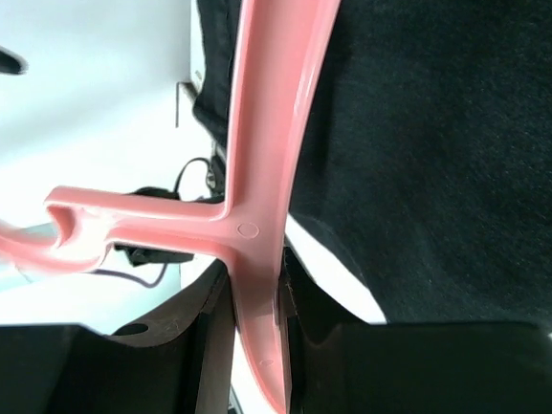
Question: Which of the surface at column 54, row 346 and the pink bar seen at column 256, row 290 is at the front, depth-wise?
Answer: The surface at column 54, row 346

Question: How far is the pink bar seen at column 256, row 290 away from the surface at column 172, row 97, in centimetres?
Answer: 64.8 cm

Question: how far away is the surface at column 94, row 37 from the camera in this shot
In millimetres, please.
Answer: 558 mm

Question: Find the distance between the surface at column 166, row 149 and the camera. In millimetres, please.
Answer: 750 mm

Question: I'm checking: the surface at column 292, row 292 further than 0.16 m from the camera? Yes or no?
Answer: No

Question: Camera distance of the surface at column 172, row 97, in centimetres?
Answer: 68.0 cm

